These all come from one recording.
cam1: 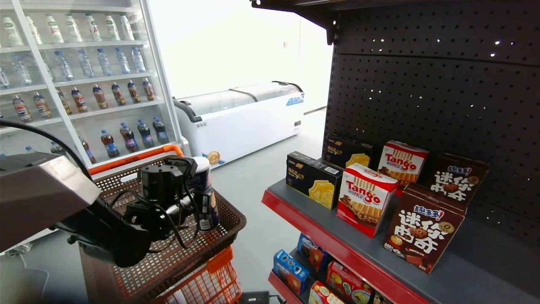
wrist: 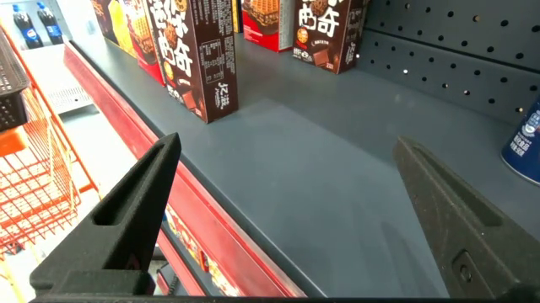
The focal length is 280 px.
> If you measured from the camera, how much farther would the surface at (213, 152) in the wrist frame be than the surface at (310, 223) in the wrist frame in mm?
65mm
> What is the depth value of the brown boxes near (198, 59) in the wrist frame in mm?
284mm
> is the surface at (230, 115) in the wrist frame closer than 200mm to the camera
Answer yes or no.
no
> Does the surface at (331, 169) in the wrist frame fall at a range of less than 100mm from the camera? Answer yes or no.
no
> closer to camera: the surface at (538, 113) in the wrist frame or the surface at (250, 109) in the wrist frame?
the surface at (538, 113) in the wrist frame
